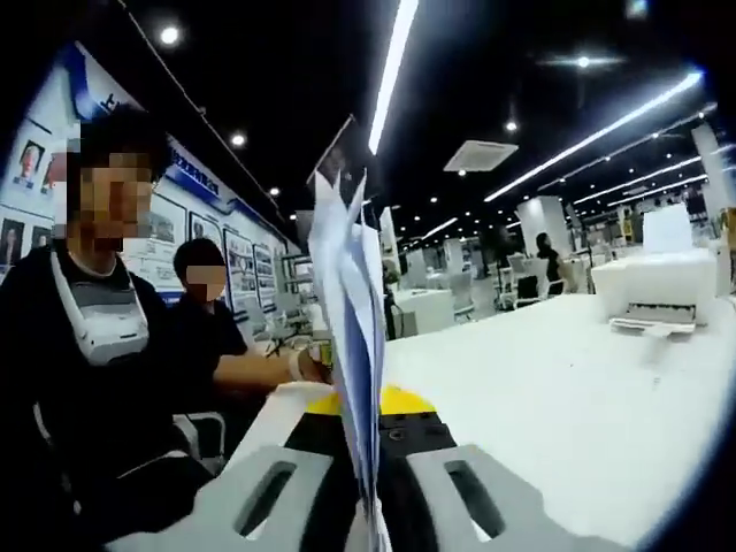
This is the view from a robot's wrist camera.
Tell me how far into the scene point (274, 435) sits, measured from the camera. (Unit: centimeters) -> Maybe 29.1 cm.
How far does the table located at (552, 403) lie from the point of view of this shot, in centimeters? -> Estimated at 23.0 cm.
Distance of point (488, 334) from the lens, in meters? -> Estimated at 0.637 m.
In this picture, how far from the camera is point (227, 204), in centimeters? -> 267.0 cm or so.
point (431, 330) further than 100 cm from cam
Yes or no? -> yes
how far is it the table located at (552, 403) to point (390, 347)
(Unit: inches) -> 20.5 in or so.
